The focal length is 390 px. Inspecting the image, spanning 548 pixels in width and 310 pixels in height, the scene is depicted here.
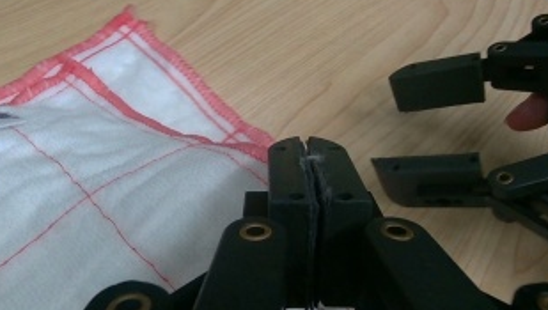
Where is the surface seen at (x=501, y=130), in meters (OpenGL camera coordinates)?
(0.132, 0.014, -0.224)

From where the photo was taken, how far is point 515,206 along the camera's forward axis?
13.1 cm

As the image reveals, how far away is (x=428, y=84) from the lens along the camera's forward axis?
0.602 feet

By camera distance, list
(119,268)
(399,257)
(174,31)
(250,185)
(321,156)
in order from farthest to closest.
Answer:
(174,31) → (250,185) → (119,268) → (321,156) → (399,257)

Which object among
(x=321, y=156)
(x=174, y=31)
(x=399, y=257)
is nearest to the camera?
(x=399, y=257)

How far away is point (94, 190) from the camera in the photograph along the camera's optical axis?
160 mm

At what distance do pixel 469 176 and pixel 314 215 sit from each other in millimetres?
84

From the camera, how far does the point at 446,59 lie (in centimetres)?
18.2

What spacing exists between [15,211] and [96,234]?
3.3cm

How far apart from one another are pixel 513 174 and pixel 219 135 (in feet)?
0.40

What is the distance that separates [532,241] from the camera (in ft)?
0.62

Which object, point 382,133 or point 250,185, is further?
point 382,133

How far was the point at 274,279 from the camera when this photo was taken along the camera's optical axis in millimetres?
60

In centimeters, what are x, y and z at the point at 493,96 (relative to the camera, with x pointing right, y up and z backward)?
(13.5, 3.6, -23.8)

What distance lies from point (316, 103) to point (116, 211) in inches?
4.46

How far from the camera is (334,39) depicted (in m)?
0.24

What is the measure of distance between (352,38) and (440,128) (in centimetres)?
7.7

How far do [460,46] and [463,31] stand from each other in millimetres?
19

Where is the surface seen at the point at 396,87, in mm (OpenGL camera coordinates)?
(60, 33, -190)

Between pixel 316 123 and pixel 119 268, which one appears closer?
pixel 119 268

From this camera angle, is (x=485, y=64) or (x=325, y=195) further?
(x=485, y=64)

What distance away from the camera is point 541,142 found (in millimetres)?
226

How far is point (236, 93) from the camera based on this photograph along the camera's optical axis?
7.92 inches
